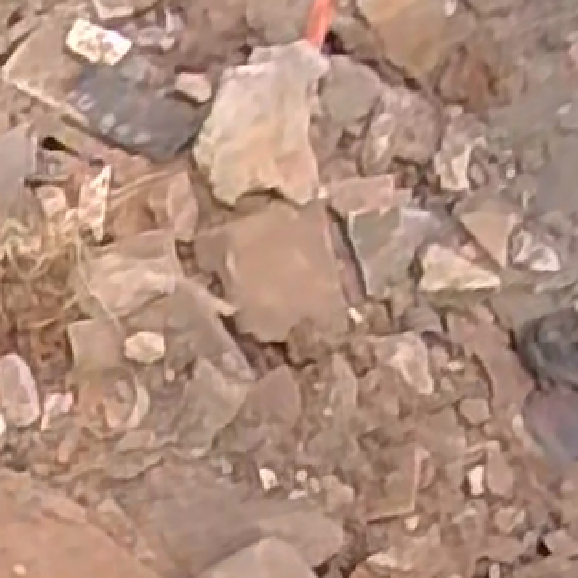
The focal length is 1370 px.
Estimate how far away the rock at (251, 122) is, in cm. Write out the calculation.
Opposite edges: (298, 39), (298, 204)
True size ≈ 13.4 cm
Apparent size = 204 - 39 = 165 px
Depth = focal length × true size / apparent size = 1370 × 13.4 / 165 = 111.3 cm
